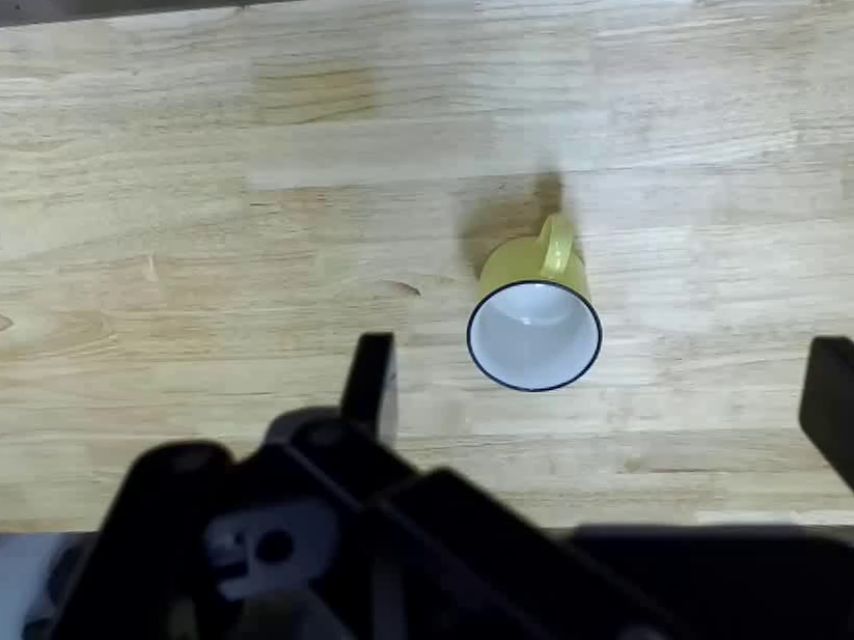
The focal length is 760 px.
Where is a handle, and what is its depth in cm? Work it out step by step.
Pixel: (556, 231)
Edge pixels: (556, 213), (556, 278)
Apparent size = 278 − 213 = 65 px
True size ≈ 4.7 cm
Distance from the camera = focal length × true size / apparent size = 760 × 4.7 / 65 = 55.0 cm
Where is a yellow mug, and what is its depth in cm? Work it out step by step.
Pixel: (533, 325)
Edge pixels: (507, 242), (549, 389)
Apparent size = √((549 − 507)² + (389 − 242)²) = 153 px
True size ≈ 11.5 cm
Distance from the camera = focal length × true size / apparent size = 760 × 11.5 / 153 = 57.1 cm
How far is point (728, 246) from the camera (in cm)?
59.4
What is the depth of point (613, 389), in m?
0.669
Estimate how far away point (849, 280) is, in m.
0.602
